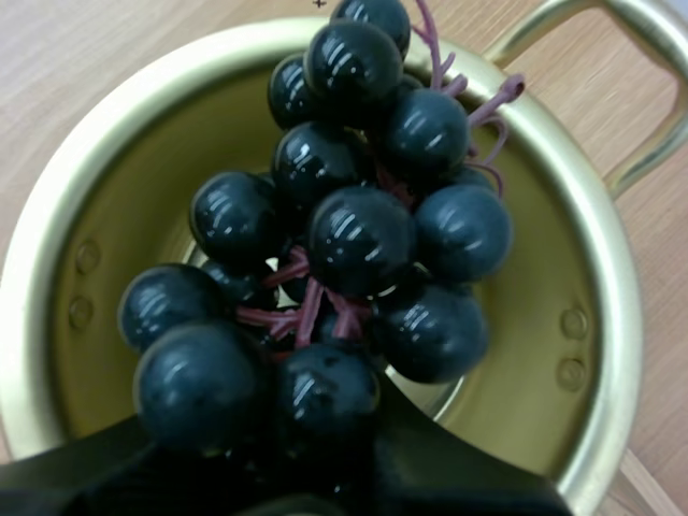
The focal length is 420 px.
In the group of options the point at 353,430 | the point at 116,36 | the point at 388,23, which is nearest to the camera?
the point at 353,430

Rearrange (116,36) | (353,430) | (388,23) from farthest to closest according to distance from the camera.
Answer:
1. (116,36)
2. (388,23)
3. (353,430)

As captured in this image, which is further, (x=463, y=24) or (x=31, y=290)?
(x=463, y=24)

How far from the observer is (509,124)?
0.115 meters

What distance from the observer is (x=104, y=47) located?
0.178m

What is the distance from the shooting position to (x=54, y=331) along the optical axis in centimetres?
10.5

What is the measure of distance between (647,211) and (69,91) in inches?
10.37

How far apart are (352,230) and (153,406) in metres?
0.044

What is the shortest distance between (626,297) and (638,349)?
1.4 centimetres

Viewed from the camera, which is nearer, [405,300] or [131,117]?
[405,300]

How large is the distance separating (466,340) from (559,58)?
0.572 feet

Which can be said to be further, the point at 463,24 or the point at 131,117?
the point at 463,24

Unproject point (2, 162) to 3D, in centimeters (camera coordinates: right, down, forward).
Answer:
(-14.2, -4.1, 17.0)

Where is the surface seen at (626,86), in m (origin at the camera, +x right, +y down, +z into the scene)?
(0.133, -0.084, 0.196)

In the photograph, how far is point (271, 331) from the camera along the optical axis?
0.096m

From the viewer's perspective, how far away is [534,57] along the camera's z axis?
193 millimetres

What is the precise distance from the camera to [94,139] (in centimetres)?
10.8

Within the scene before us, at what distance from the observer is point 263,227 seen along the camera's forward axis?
0.294 feet

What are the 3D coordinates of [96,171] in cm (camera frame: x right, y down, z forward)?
(-6.6, -2.4, 10.9)

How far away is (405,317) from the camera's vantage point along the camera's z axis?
85 mm

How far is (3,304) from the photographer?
0.101 meters

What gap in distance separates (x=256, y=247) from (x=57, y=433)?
2.67 inches
